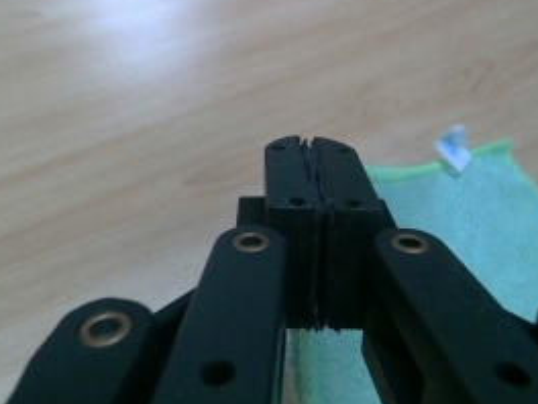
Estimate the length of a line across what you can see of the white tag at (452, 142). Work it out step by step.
Real size ≈ 2.3 cm
Endpoints: (443, 133), (469, 159)
Size in the image = √((469 - 443)² + (159 - 133)²) = 37 px
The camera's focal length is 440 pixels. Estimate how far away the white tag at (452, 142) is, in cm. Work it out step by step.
Depth = focal length × real size / size in the image = 440 × 2.3 / 37 = 27.4 cm
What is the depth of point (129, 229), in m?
0.225
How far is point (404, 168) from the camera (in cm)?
26.9
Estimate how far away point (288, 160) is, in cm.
10.7
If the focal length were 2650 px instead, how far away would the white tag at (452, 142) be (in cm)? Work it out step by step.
Depth = focal length × real size / size in the image = 2650 × 2.3 / 37 = 164.7 cm
